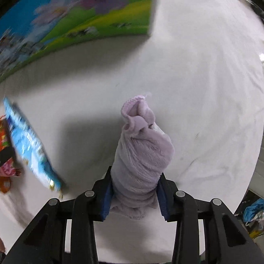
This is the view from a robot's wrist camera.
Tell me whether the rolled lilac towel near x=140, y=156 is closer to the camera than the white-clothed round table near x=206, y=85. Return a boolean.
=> true
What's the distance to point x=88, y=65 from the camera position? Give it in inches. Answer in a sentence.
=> Looking through the camera, point x=88, y=65 is about 4.2 inches away.
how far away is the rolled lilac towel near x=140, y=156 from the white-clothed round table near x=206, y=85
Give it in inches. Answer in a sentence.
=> The segment joining the white-clothed round table near x=206, y=85 and the rolled lilac towel near x=140, y=156 has a length of 3.9 inches.
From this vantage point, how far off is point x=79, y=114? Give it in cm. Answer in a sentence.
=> The depth of point x=79, y=114 is 11.4 centimeters.
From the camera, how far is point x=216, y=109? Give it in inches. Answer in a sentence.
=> In camera coordinates, point x=216, y=109 has a depth of 4.3 inches.
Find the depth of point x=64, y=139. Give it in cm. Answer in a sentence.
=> From the viewpoint of this photo, point x=64, y=139 is 11.7 centimeters away.
